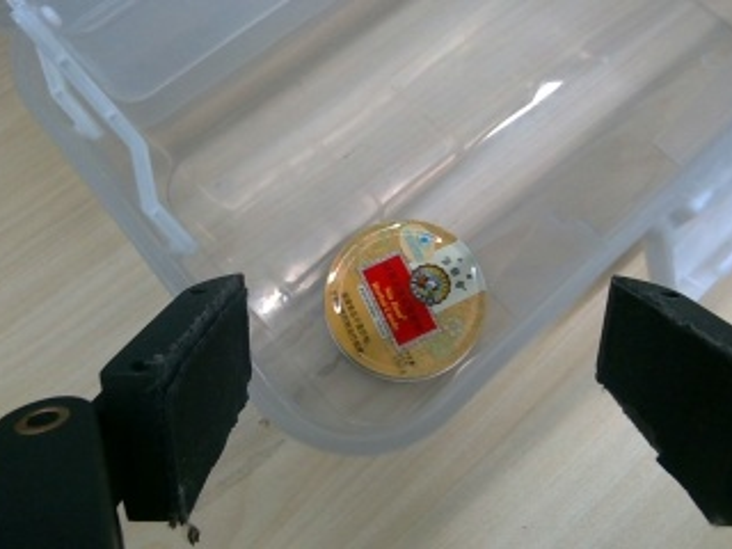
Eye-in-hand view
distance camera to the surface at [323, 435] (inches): 8.8
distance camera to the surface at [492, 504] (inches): 8.3
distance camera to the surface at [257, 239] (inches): 9.9
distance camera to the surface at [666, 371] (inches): 3.1
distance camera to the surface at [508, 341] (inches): 9.1
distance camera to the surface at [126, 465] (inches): 2.7
